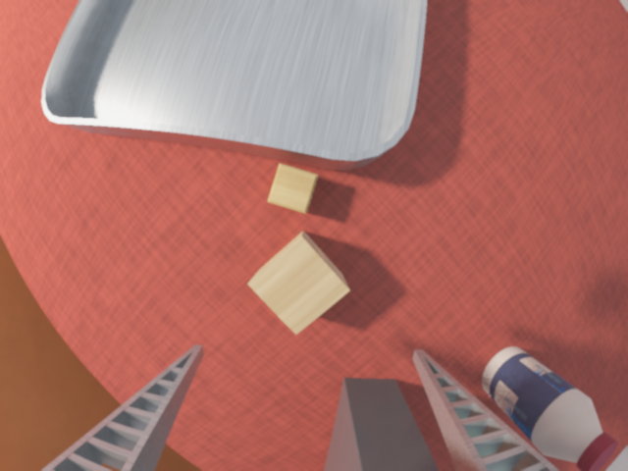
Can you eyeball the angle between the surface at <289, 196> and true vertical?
approximately 90 deg
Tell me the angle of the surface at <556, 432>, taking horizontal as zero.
approximately 64 deg
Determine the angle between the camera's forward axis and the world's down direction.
approximately 5 deg
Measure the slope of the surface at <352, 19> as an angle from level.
approximately 0 deg
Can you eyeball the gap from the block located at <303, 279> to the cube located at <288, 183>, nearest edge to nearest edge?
approximately 1.2 cm
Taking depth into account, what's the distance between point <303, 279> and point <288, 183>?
approximately 5.9 cm
